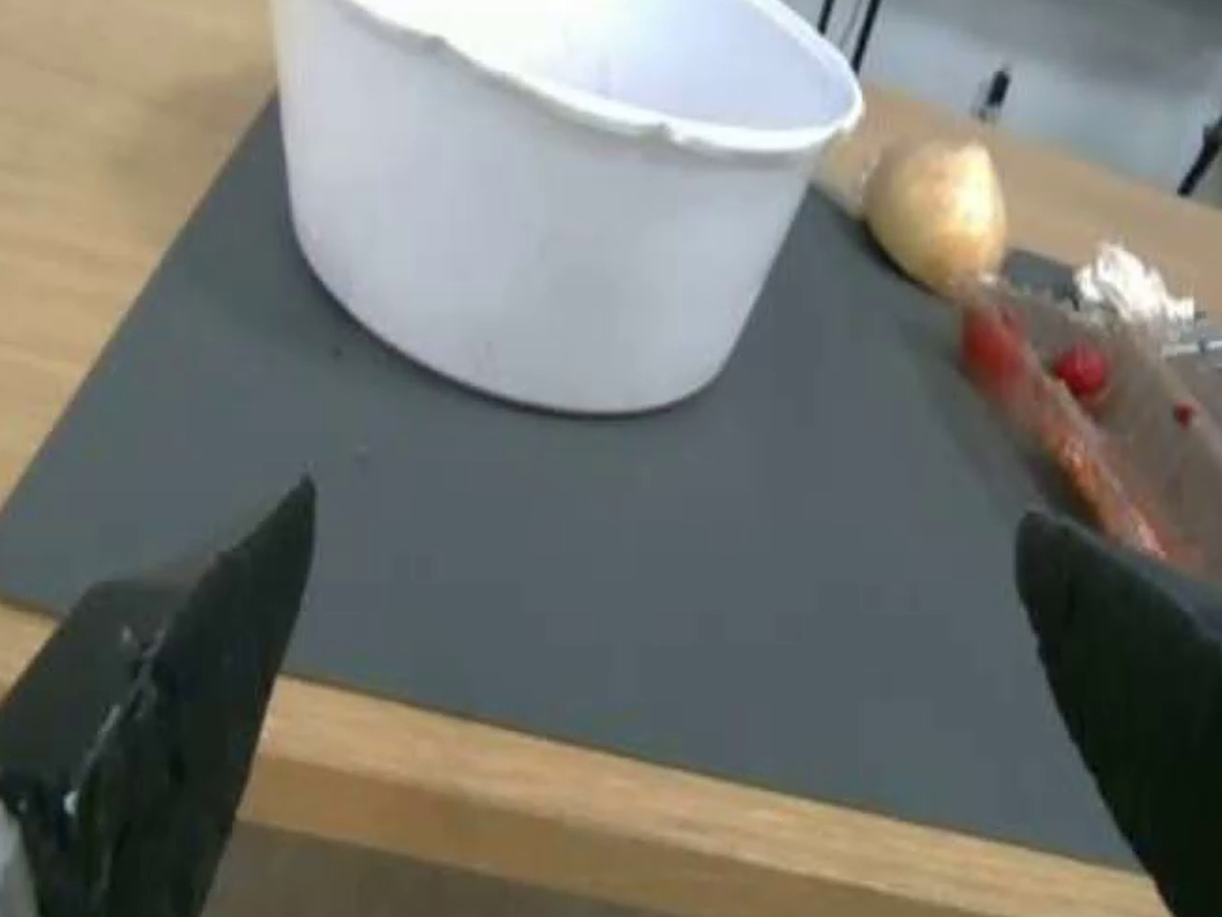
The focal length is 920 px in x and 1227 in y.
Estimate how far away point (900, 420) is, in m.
0.389
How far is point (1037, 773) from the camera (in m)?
0.274
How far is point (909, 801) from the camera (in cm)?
25.6
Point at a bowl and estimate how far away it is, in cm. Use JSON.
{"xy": [536, 182], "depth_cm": 26.5}
